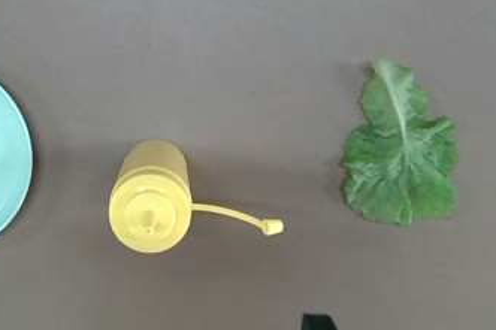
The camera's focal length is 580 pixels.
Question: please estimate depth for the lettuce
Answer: Estimated at 569 mm.

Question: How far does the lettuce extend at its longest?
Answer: Somewhere around 159 mm.

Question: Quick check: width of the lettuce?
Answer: roughly 110 mm

